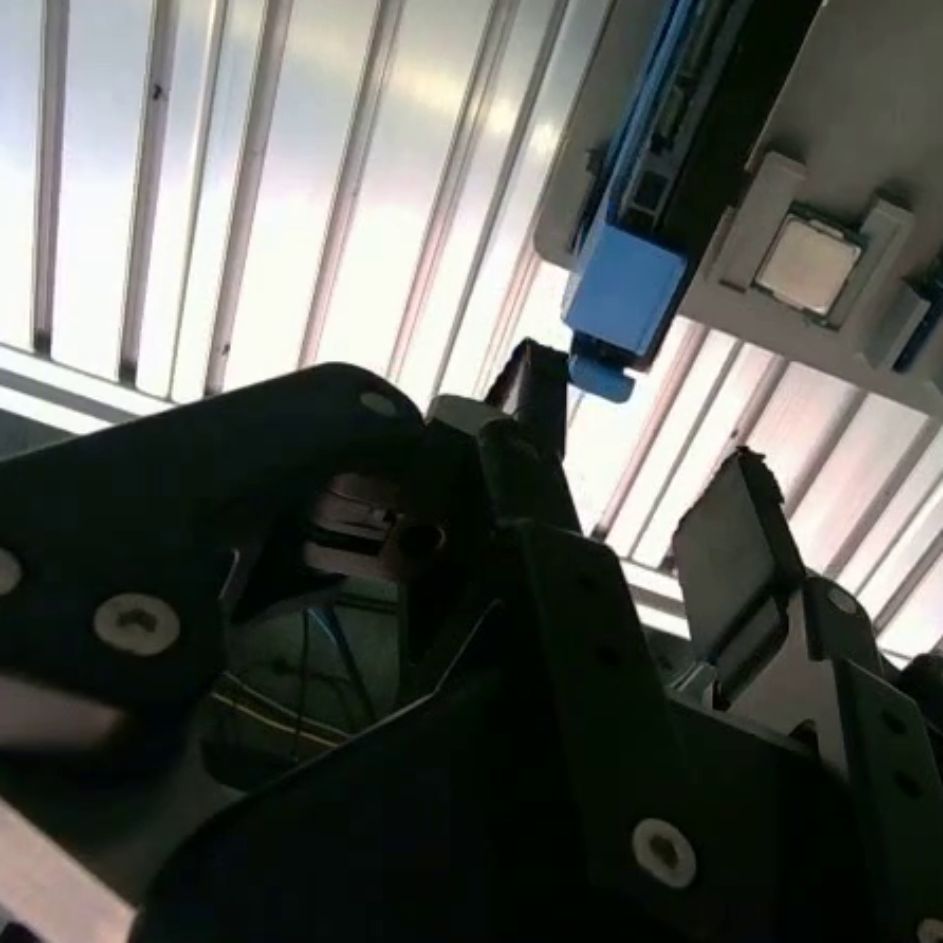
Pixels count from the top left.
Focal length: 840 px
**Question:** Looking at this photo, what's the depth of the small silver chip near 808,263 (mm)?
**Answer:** 335

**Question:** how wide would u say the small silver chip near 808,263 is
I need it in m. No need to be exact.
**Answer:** 0.03

